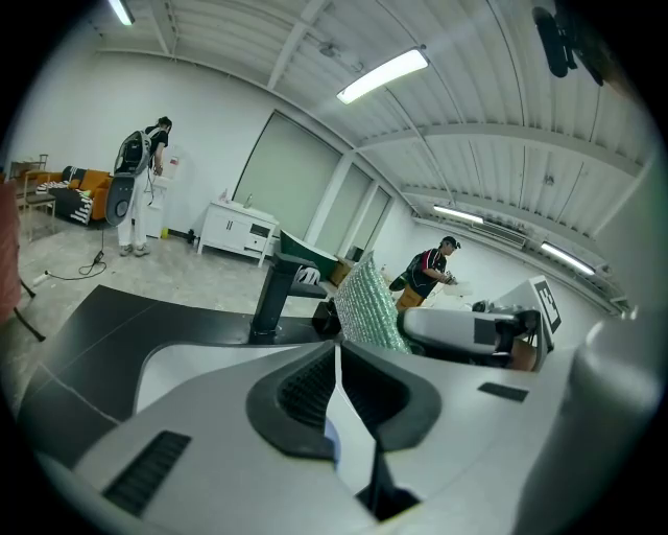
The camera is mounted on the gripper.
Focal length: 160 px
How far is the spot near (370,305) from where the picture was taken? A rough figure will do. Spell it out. Twelve centimetres
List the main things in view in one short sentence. There are two people, an orange sofa, a white cabinet, a dark tabletop, a greenish bubbly sheet, ceiling lights and parts of a robot or gripper.
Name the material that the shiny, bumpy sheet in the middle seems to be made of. Plastic bubble wrap
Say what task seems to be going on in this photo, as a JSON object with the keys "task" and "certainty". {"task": "handling or setting up equipment at a table, with a bubble-wrap-like sheet near the gripper", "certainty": "low"}
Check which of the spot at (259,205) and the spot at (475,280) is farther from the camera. The spot at (475,280)
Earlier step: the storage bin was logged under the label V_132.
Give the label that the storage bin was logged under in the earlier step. V_132
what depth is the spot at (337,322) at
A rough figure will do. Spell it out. Forty-one centimetres
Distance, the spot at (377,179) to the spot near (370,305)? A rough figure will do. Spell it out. Four hundred two centimetres
